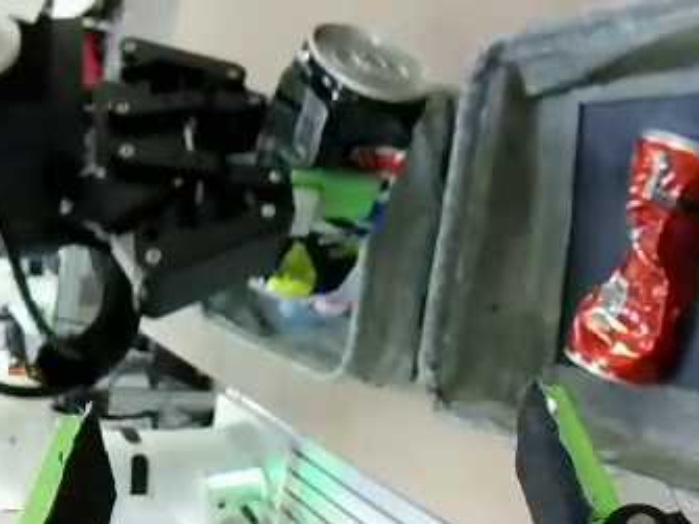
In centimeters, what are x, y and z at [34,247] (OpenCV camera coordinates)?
(-11.6, -0.5, 26.6)

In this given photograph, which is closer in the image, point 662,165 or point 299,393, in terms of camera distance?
point 662,165

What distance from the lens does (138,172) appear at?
0.884 feet

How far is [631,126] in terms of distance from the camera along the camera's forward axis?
0.41 m

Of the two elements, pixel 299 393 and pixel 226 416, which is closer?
pixel 299 393

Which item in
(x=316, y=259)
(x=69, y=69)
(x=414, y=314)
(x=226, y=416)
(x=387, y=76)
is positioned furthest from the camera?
(x=226, y=416)

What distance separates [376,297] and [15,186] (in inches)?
12.22

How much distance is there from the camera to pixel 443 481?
53.8 cm

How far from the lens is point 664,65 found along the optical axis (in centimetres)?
37.9

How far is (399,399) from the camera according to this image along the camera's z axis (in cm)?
59.1

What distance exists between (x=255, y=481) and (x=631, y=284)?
2.538 ft

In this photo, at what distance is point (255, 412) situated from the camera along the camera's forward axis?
1087 mm

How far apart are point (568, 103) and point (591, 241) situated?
85mm

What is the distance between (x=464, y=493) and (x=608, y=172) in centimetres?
24.2

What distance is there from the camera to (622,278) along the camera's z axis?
14.74 inches

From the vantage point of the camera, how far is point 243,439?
1072 millimetres

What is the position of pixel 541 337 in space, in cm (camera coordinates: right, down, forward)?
(11.8, 4.7, 46.1)

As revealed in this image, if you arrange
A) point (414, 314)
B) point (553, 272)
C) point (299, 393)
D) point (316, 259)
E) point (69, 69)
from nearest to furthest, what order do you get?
1. point (69, 69)
2. point (316, 259)
3. point (553, 272)
4. point (414, 314)
5. point (299, 393)

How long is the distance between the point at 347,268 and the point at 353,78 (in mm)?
90

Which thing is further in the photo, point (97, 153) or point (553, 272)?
point (553, 272)

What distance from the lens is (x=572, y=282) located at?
44.8 centimetres

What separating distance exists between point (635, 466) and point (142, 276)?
236mm

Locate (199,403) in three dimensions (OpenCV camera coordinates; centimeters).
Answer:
(-52.4, 50.4, 264.3)
